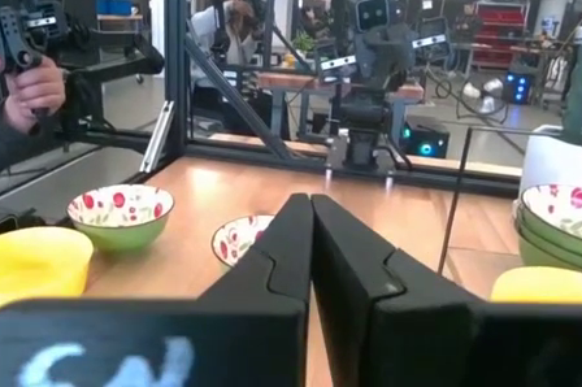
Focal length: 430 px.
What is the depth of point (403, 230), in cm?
65.1
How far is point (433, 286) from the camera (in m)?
0.065
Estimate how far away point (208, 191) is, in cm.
77.2
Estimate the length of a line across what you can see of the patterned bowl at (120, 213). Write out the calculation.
True size ≈ 12.2 cm
Edges: (70, 218), (166, 218)
Size in pixels = 166 - 70 = 96 px
